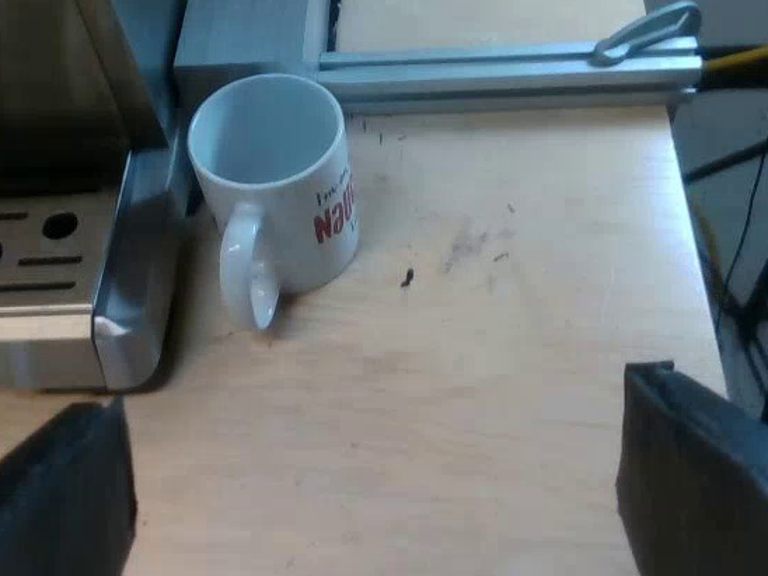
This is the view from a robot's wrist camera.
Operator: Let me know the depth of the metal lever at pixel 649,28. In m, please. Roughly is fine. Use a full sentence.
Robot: The metal lever at pixel 649,28 is at a depth of 0.54 metres.
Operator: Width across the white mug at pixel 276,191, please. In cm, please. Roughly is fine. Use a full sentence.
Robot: The real width of the white mug at pixel 276,191 is roughly 8 centimetres.
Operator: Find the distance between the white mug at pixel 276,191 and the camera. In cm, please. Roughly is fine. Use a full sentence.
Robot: In this image, the depth of the white mug at pixel 276,191 is roughly 42 centimetres.
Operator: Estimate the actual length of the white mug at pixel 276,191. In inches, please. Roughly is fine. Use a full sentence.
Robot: The longest side of the white mug at pixel 276,191 is approximately 5 inches.
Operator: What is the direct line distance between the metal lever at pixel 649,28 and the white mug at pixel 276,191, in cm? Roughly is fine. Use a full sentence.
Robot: In the real scene, the metal lever at pixel 649,28 and the white mug at pixel 276,191 are separated by 27 centimetres, point to point.
